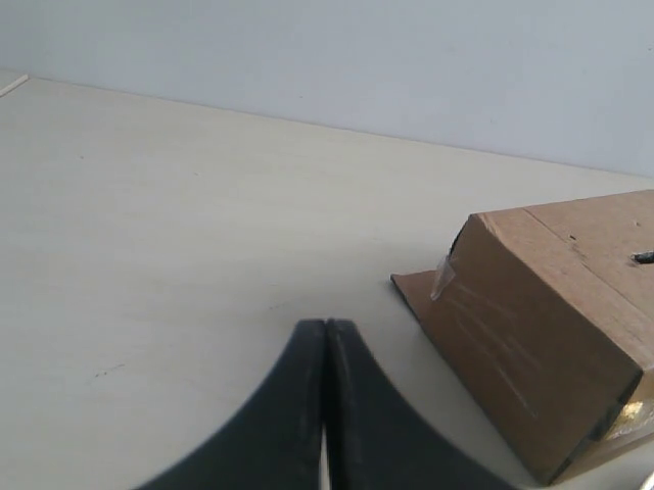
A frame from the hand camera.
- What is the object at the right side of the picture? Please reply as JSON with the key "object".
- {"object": "cardboard box"}
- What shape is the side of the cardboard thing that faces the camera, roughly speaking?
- It is roughly a long rectangle with straight edges.
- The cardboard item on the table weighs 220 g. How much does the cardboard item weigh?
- 220 g
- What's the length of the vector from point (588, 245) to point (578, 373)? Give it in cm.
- 9.4 centimetres
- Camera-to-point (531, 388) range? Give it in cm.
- 28.4 centimetres
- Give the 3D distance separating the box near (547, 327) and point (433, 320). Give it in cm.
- 10.0 centimetres
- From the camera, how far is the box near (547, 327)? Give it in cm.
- 27.3 centimetres
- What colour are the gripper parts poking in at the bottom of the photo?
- They are dark, close to black.
